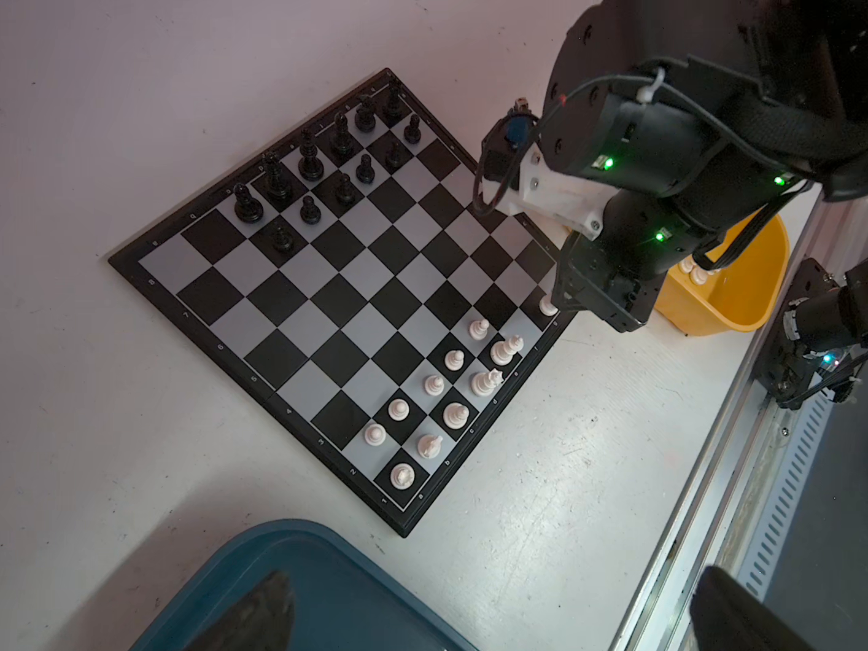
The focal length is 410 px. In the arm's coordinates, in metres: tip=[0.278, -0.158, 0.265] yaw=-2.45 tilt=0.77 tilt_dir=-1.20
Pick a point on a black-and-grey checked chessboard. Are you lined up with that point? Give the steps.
Black-and-grey checked chessboard: pixel (329, 323)
Going straight down, the gripper lands at: (391, 515)
Error right in the picture ≈ -0.055 m
Error up in the picture ≈ 0.137 m
Picture right, in the arm's axes = (cos(yaw), sin(yaw)) = (cos(-2.45), sin(-2.45)) = (-0.770, -0.638)
Picture up, in the arm's axes = (-sin(yaw), cos(yaw)) = (0.638, -0.770)
Move = error right × picture right + error up × picture up = -0.055 × (-0.770, -0.638) + 0.137 × (0.638, -0.770) = (0.130, -0.070) m
New position = tip + move = (0.278, -0.158) + (0.130, -0.070) = (0.408, -0.228) m
Distance to move = √(0.130² + (-0.070)²) = 0.148 m
Lined up (within 0.02 m)? 0.148 ≥ 0.02, so no
